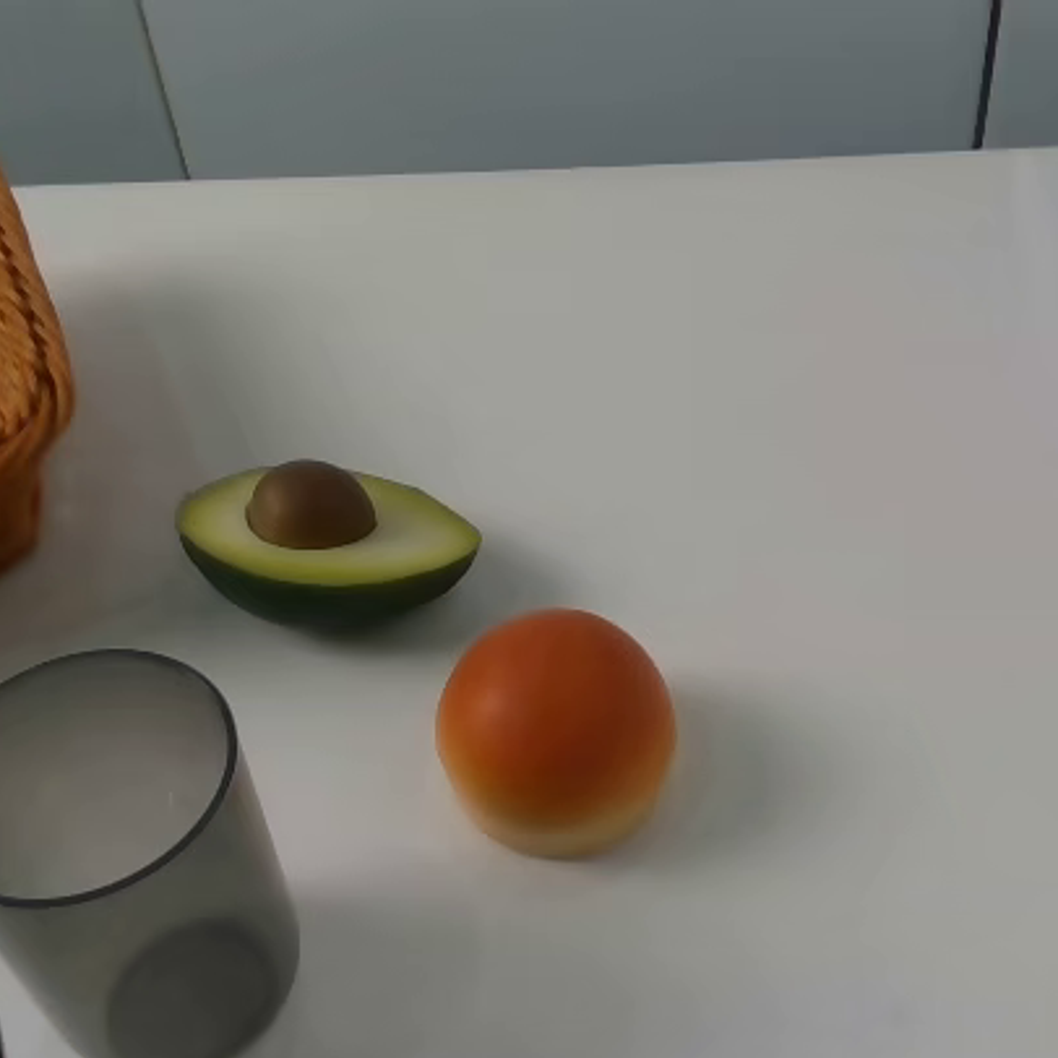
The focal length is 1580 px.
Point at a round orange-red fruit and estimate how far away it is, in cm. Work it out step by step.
Pixel: (556, 715)
Opposite edges: (556, 611), (556, 856)
Size in the image = 856 − 611 = 245 px
Actual size ≈ 6.7 cm
Distance from the camera = focal length × actual size ÷ size in the image = 1580 × 6.7 ÷ 245 = 43.2 cm
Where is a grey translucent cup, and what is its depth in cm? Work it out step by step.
Pixel: (87, 806)
Opposite edges: (4, 684), (264, 1026)
Size in the image = √((264 − 4)² + (1026 − 684)²) = 430 px
Actual size ≈ 10.8 cm
Distance from the camera = focal length × actual size ÷ size in the image = 1580 × 10.8 ÷ 430 = 39.7 cm
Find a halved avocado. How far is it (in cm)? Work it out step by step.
Pixel: (358, 585)
Opposite edges: (184, 544), (473, 558)
Size in the image = √((473 − 184)² + (558 − 544)²) = 289 px
Actual size ≈ 8.7 cm
Distance from the camera = focal length × actual size ÷ size in the image = 1580 × 8.7 ÷ 289 = 47.6 cm
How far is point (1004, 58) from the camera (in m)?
0.724
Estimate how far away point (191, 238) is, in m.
0.656
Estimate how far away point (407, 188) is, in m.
0.672
